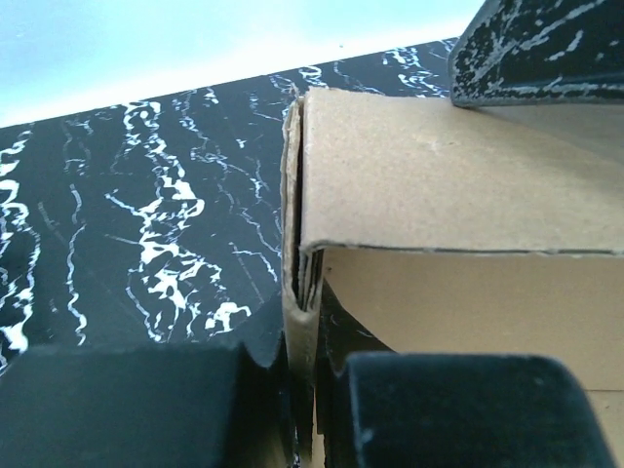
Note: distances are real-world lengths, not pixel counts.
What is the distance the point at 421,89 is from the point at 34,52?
1.408 feet

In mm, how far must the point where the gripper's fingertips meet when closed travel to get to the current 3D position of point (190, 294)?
146

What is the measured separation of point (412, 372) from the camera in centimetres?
3.8

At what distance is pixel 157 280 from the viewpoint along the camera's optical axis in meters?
0.274

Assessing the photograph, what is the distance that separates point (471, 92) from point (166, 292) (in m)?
0.240

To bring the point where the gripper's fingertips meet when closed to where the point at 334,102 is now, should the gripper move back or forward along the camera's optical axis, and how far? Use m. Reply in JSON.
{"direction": "back", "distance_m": 0.061}

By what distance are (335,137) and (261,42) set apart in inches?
18.91

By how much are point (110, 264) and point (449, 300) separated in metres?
0.245

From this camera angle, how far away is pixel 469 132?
0.079 meters

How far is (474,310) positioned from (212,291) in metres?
0.179

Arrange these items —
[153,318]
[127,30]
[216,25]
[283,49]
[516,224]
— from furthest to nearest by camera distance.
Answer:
[283,49] → [216,25] → [127,30] → [153,318] → [516,224]

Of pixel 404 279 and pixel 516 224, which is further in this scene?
pixel 404 279

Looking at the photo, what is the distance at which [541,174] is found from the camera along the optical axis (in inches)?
2.64

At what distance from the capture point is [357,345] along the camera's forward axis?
8.2cm

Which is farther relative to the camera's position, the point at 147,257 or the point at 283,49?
the point at 283,49

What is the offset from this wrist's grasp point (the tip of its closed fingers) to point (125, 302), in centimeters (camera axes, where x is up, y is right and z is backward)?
(-2.6, -12.8, -11.2)

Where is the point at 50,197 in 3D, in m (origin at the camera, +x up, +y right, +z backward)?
(0.035, -0.231, -0.330)

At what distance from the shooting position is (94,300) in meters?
0.262

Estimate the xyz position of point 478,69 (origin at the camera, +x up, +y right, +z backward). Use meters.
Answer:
(0.036, 0.036, -0.081)

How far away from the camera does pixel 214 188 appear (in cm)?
34.0

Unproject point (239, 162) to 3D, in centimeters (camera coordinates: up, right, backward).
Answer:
(7.2, -7.1, -36.4)

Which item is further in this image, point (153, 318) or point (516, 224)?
point (153, 318)

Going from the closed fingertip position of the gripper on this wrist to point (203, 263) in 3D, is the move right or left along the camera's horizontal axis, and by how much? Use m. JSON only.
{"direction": "left", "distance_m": 0.080}

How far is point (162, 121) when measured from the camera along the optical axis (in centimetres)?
41.1

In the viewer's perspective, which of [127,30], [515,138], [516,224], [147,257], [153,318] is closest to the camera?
[516,224]

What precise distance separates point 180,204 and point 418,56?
1.294 feet

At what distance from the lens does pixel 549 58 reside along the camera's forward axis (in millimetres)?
70
